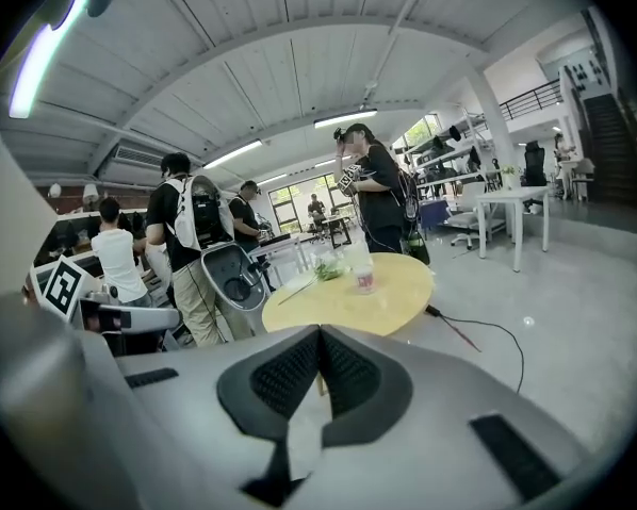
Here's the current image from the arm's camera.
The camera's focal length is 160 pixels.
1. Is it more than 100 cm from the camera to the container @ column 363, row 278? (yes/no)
No
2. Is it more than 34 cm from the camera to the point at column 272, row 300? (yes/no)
Yes
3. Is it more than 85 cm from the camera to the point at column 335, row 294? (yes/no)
No
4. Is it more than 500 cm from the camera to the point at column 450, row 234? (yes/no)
No
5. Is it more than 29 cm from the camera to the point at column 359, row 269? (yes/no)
Yes
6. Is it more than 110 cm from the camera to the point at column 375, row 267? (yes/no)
No
